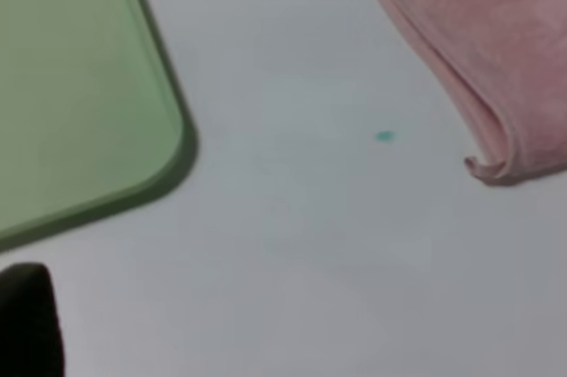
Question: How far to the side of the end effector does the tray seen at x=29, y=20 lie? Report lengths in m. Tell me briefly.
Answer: Just about 0.178 meters to the left.

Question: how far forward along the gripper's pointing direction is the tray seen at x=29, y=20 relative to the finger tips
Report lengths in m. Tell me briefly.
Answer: Still 0.323 meters.

